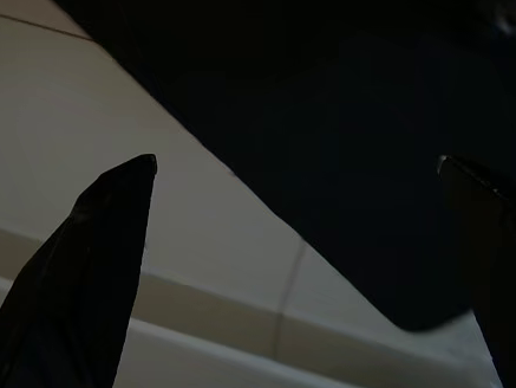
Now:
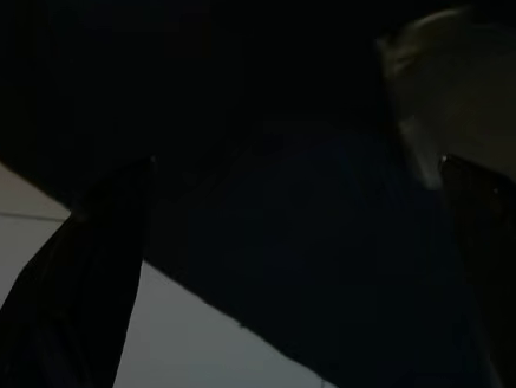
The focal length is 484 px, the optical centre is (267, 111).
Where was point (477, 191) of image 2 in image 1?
on the gripper
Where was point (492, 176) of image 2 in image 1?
on the gripper
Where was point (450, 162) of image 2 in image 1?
on the gripper
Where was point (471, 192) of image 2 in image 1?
on the gripper
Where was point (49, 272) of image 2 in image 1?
on the gripper
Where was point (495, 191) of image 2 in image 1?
on the gripper
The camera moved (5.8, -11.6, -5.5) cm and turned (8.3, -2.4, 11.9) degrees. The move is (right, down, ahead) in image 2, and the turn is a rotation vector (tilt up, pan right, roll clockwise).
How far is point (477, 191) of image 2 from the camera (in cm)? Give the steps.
Same point in image 1: it moves with the camera, so can't triangulate
Estimated depth ≈ 9.3 cm
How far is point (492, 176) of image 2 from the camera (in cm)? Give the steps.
Same point in image 1: it moves with the camera, so can't triangulate
Estimated depth ≈ 9.2 cm
